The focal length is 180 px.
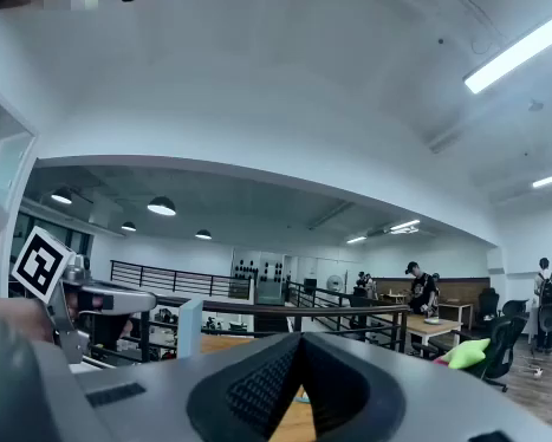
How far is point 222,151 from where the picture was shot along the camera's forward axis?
1.56m

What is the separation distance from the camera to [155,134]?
1519 mm

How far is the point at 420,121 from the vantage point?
1976 millimetres

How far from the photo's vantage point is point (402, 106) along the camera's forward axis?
191.4 centimetres

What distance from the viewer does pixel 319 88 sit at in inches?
77.59

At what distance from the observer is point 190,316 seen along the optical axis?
0.69 meters

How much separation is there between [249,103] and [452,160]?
334.6 centimetres

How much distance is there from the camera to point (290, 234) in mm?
6821

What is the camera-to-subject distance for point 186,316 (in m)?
0.68

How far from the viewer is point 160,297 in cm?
123.2

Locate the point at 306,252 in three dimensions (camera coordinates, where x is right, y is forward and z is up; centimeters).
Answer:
(117.2, 672.3, -120.7)

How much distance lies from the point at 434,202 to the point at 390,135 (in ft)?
3.72

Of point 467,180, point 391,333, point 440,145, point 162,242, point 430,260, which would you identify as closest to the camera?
point 391,333

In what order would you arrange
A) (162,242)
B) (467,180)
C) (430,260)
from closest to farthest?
(467,180) < (430,260) < (162,242)

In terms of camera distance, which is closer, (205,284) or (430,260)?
(430,260)

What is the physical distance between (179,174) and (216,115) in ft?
10.65

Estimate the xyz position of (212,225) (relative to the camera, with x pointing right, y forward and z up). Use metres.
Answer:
(-2.327, 6.489, -0.124)

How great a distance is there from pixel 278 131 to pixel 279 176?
0.50 metres

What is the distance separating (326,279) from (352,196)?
206.16 inches

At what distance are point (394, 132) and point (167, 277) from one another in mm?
7562

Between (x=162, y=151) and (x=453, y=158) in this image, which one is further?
(x=453, y=158)

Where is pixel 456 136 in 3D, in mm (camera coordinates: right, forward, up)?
(2564, 1742, 1371)

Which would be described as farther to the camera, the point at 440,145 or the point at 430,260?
the point at 430,260
